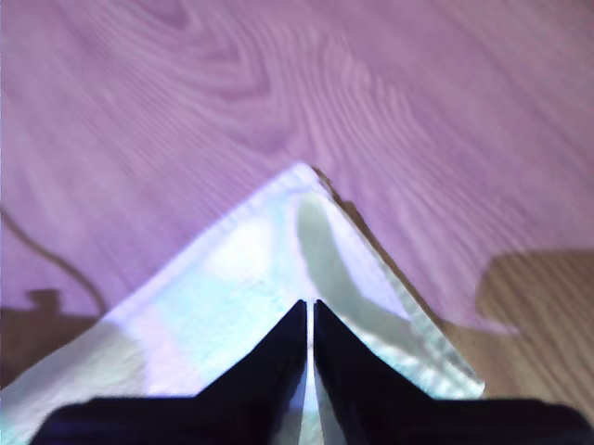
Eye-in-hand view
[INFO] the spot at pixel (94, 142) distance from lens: 8.6 inches
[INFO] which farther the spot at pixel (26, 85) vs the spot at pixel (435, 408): The spot at pixel (26, 85)
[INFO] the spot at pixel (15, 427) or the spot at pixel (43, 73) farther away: The spot at pixel (43, 73)
